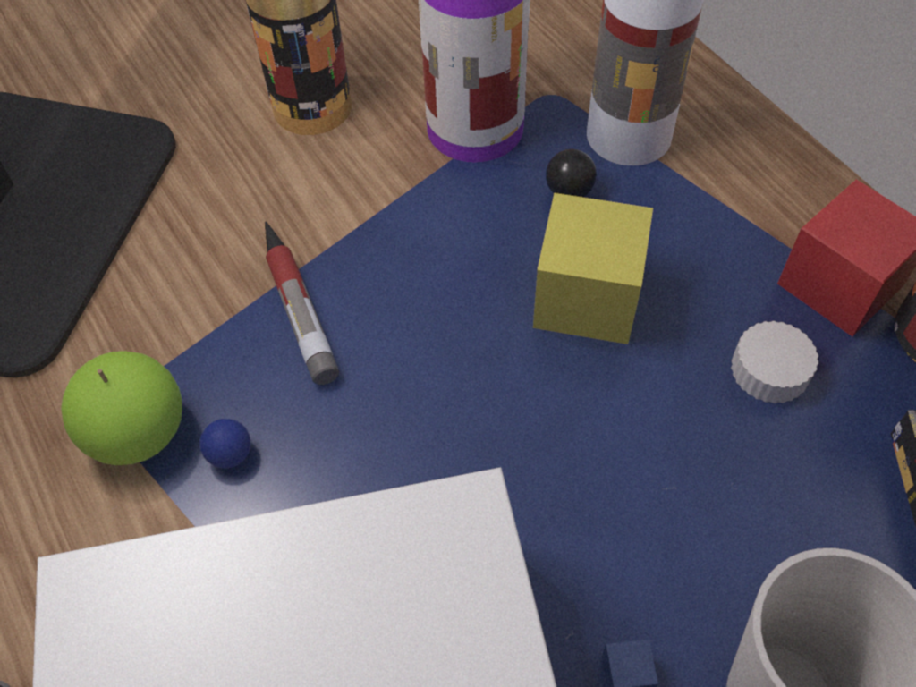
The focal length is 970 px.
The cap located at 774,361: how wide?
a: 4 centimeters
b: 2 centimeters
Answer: a
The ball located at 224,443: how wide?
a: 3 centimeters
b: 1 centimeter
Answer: a
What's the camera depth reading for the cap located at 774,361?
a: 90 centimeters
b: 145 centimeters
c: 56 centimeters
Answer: c
